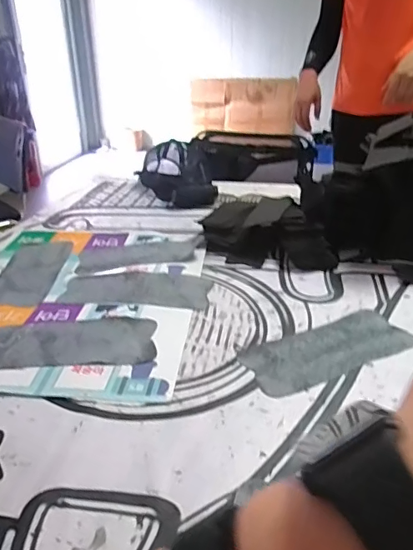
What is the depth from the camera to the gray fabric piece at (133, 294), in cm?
75.2
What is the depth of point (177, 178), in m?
1.132
